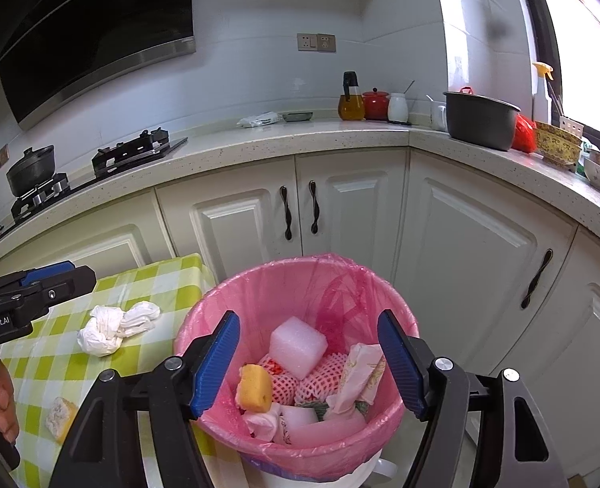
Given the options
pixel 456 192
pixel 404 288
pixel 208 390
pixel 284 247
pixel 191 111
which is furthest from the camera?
pixel 191 111

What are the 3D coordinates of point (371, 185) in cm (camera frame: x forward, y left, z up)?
(58.3, -17.5, 14.6)

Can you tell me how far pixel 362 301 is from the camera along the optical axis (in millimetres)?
295

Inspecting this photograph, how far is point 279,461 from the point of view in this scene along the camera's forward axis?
118mm

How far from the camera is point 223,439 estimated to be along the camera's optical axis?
0.131 meters

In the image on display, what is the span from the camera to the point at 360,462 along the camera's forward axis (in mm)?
163

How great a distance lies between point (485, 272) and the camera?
1.324 ft

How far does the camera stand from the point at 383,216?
25.20 inches

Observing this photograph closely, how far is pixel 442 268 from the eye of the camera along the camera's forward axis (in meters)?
0.539

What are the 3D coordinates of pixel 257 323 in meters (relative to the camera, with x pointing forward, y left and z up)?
(0.339, 0.062, -0.113)

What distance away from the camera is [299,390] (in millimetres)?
304

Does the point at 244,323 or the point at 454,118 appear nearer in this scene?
the point at 244,323

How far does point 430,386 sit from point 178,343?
223mm

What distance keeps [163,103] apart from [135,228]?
65.0 cm

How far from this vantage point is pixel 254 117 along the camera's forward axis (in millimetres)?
802

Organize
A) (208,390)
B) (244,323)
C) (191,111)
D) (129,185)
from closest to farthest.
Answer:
1. (208,390)
2. (244,323)
3. (129,185)
4. (191,111)

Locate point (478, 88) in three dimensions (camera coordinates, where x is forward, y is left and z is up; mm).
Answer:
(577, -634, 573)

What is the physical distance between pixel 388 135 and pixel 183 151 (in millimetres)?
456

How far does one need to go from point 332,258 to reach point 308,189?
27.0cm

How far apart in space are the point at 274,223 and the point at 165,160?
0.899 feet

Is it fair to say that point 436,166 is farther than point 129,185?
Yes

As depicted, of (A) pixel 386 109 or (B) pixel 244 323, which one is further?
(A) pixel 386 109

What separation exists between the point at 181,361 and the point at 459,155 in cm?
51.7
